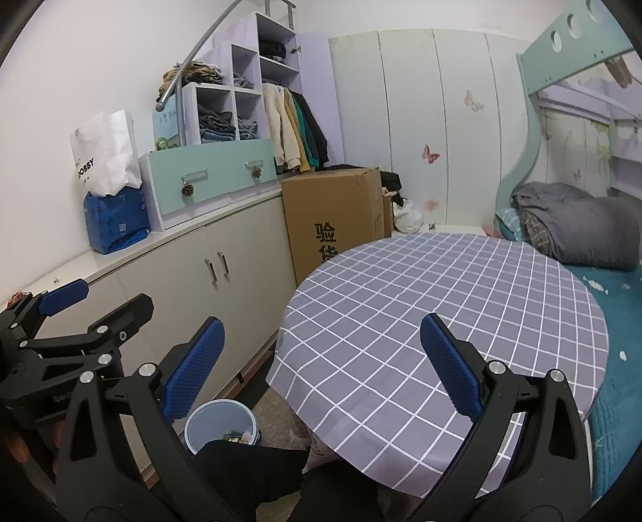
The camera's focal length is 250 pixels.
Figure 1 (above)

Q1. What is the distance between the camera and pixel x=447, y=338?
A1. about 3.3 in

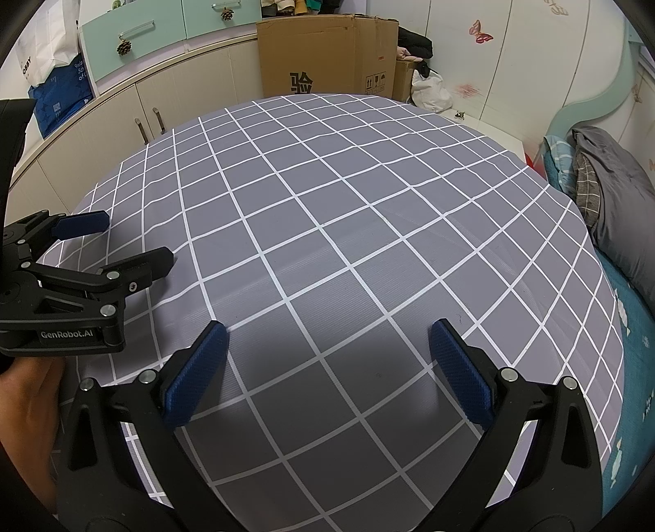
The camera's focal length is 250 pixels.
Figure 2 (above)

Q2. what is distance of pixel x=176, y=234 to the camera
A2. about 5.8 in

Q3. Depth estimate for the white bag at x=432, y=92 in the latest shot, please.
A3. about 36.3 in

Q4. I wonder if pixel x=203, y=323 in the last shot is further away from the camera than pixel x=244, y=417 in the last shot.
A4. yep

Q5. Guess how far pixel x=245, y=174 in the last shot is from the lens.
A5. about 7.2 in

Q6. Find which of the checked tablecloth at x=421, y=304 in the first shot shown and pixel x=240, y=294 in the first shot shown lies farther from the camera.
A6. pixel x=240, y=294 in the first shot shown

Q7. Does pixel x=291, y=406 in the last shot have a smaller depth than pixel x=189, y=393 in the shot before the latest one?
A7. nope

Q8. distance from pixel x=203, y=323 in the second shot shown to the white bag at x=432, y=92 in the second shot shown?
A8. about 49.0 in

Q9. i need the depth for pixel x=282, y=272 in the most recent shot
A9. about 5.2 in

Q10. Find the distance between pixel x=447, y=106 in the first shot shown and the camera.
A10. about 50.2 in

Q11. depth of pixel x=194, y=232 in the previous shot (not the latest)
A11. about 30.6 in

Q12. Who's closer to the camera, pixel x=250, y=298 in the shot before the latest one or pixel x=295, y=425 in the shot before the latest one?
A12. pixel x=295, y=425 in the shot before the latest one

